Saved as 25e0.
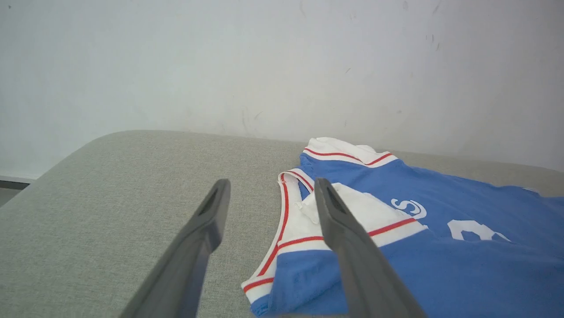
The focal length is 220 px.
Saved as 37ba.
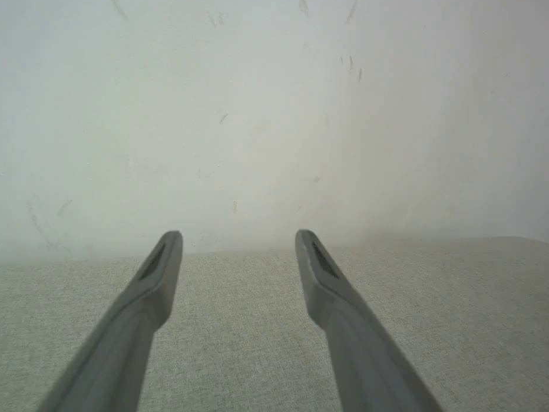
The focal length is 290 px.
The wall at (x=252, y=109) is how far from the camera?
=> approx. 369 millimeters
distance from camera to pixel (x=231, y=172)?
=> approx. 402 millimeters
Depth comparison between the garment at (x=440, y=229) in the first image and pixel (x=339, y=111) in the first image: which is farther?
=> pixel (x=339, y=111) in the first image
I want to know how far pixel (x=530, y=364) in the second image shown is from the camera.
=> approx. 220 millimeters
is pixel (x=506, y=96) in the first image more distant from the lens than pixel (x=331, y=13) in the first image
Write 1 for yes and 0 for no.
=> 1
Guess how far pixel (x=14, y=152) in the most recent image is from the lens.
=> approx. 301 millimeters
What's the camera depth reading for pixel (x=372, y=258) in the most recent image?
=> approx. 335 millimeters
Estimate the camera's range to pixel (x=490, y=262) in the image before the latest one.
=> approx. 219 millimeters
